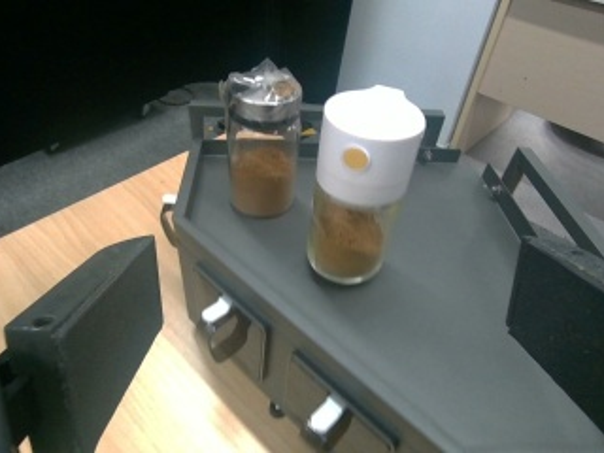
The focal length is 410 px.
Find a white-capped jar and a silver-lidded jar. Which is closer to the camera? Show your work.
White-capped jar: at (363, 185), depth ~ 26.6 cm
Silver-lidded jar: at (263, 142), depth ~ 33.1 cm
Comparison: 26.6 < 33.1
Closer to the camera: white-capped jar
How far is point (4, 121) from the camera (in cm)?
134.7
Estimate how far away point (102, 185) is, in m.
1.548
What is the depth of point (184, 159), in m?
0.655
